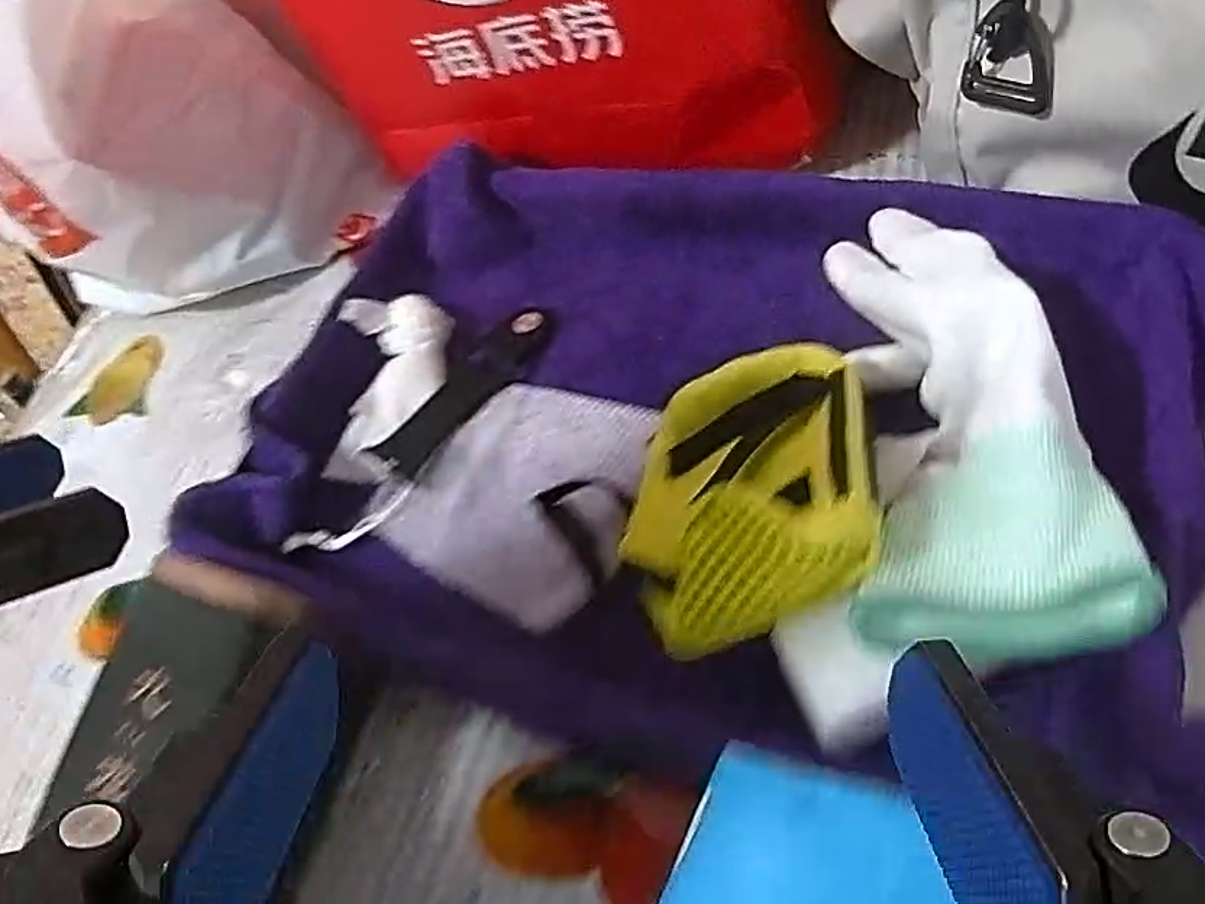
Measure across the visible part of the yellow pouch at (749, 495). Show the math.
True span: about 7.0 cm
Edges: (621, 554), (871, 441)
Span in pixels = sqrt((871 - 621)^2 + (554 - 441)^2) = 274 px
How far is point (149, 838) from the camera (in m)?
0.070
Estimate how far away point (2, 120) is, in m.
0.337
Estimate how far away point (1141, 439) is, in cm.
22.8
